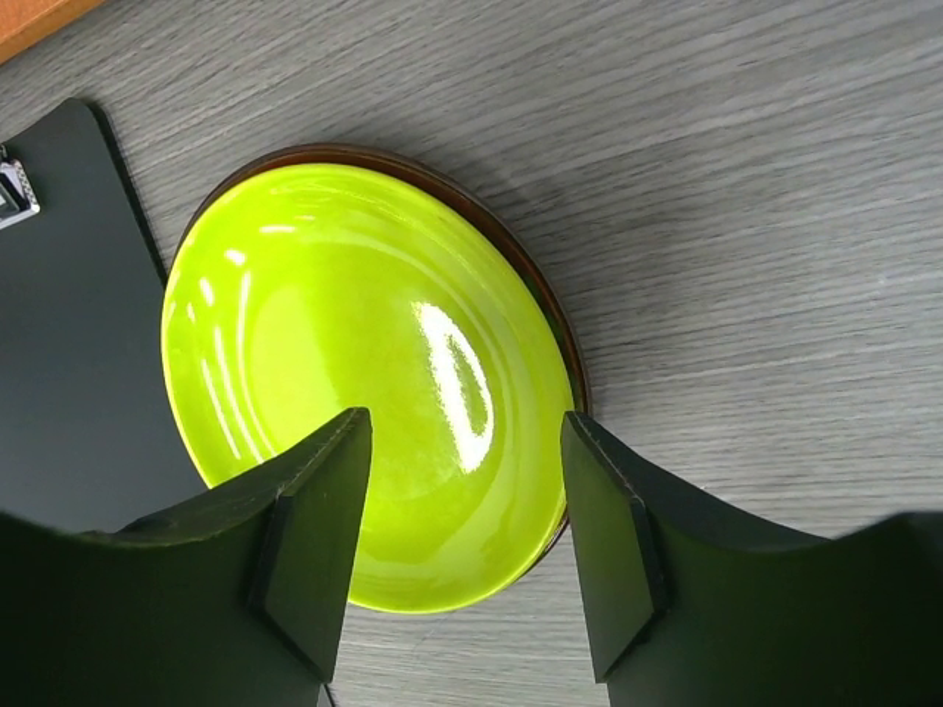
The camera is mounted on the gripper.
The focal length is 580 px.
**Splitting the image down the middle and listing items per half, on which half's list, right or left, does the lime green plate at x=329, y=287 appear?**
Left

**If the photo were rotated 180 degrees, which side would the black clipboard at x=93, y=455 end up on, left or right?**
Right

